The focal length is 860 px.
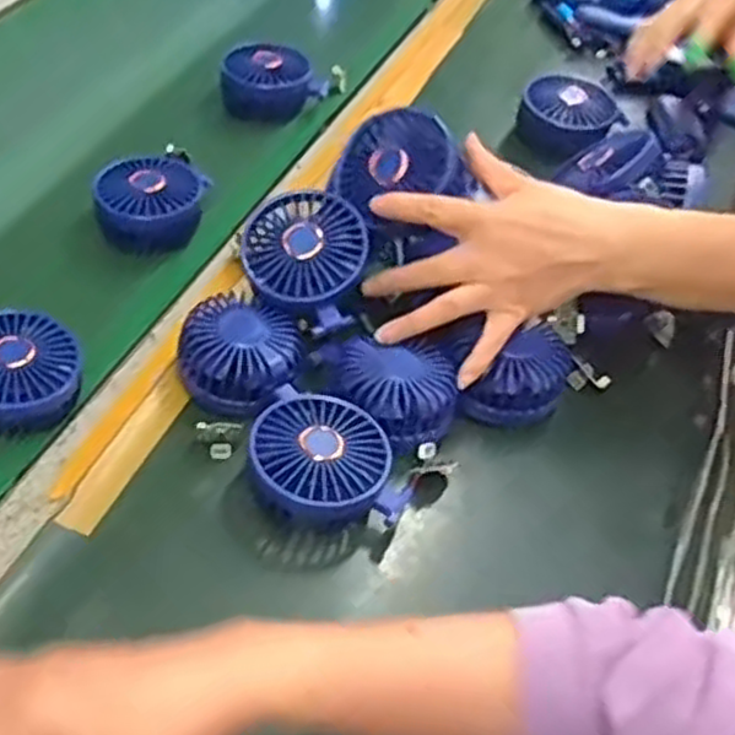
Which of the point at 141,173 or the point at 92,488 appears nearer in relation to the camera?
the point at 92,488

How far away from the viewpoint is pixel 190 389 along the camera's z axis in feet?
1.92

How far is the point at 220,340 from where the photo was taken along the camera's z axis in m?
0.58

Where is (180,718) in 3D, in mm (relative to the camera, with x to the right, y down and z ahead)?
(-75, 143, 333)

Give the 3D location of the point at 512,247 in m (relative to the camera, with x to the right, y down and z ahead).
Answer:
(0.091, -0.076, 0.591)

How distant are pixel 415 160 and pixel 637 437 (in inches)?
9.82

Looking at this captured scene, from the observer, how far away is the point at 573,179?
0.74 meters

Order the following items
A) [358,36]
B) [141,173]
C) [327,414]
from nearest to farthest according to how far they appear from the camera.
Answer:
[327,414], [141,173], [358,36]

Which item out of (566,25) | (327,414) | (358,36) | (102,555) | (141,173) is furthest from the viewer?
(358,36)

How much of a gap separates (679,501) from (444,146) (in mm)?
286

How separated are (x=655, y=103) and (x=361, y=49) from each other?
38.4 centimetres

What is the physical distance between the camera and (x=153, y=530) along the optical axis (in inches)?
19.94

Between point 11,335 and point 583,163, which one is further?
point 583,163

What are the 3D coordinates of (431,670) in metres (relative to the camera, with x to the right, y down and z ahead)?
(0.028, 0.136, 0.384)

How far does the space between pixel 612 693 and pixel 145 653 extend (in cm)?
20.6

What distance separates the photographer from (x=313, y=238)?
606 millimetres

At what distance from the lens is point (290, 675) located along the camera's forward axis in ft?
1.17

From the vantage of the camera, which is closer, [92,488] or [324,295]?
[92,488]

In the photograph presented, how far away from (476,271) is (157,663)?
0.35 meters

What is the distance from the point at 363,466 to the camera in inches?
20.98

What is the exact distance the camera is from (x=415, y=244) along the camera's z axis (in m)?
0.67

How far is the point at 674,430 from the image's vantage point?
65.9 centimetres

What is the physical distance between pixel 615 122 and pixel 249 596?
0.59 metres
